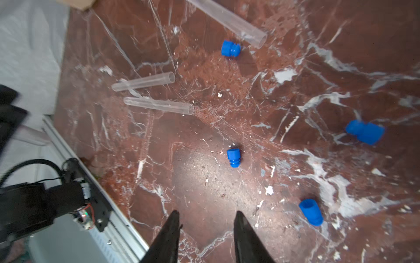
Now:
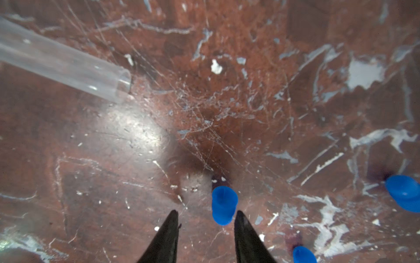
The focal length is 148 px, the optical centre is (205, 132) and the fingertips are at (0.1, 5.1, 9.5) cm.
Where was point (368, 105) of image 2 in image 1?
[297, 87]
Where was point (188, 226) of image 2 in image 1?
[221, 178]
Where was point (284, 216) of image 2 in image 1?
[280, 168]
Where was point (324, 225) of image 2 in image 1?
[319, 176]
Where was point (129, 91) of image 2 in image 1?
[193, 112]
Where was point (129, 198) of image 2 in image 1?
[194, 160]
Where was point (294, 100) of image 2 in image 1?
[255, 97]
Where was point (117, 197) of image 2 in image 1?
[190, 160]
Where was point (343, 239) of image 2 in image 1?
[351, 193]
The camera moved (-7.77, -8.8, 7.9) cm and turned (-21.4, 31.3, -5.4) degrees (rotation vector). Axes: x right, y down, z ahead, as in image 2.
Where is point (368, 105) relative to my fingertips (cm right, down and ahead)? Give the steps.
Match in image 1: (297, 87)
Lens distortion: small
Corrected for the turn = (297, 87) rotated by (21.4, -31.3, 5.4) degrees = (219, 36)
Shift in x = 219 - 368 = -149 px
Pixels from centre = 219 - 205 = 14 px
Depth = (focal length * move right - pixels from centre * move ahead) / shift = (148 * (-7.77) - 14 * 7.9) / (-149) = (-1149.96 - 110.6) / (-149) = -1260.56 / (-149) = 8.5 cm
Right of the camera ≈ 9.4 cm
Down from the camera ≈ -1.4 cm
From the fingertips = (right, down, depth) - fingertips = (9.4, -1.4, 8.5) - (0.1, 5.1, 9.5) = (9.3, -6.5, -1.0) cm
Would closing now pinch that exact spot? no
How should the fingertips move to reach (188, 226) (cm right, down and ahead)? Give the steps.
Match in image 1: (221, 178)
Lens distortion: small
Corrected for the turn = (221, 178) rotated by (21.4, -31.3, 5.4) degrees = (134, 119)
Shift in y = 119 - 226 = -107 px
Pixels from centre = 119 - 132 = -13 px
Depth = (focal length * move down - pixels from centre * move ahead) / shift = (148 * (-8.8) - (-13) * 7.9) / (-107) = (-1302.4 - (-102.7)) / (-107) = -1199.7 / (-107) = 11.2 cm
Right of the camera ≈ -1.3 cm
Down from the camera ≈ 6.6 cm
From the fingertips = (right, down, depth) - fingertips = (-1.3, 6.6, 11.2) - (0.1, 5.1, 9.5) = (-1.4, 1.5, 1.7) cm
Would closing now pinch that exact spot? no
